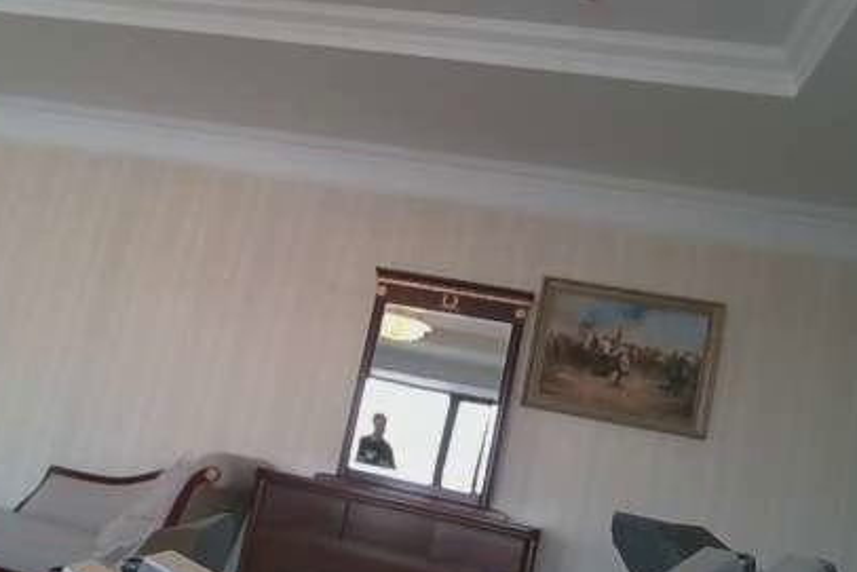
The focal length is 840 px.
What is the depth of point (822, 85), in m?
2.690
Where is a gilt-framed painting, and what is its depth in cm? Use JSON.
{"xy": [625, 357], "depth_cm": 363.3}
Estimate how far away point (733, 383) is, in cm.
353.8
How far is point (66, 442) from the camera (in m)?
3.979
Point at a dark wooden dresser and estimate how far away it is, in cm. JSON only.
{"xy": [385, 558], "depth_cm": 320.4}
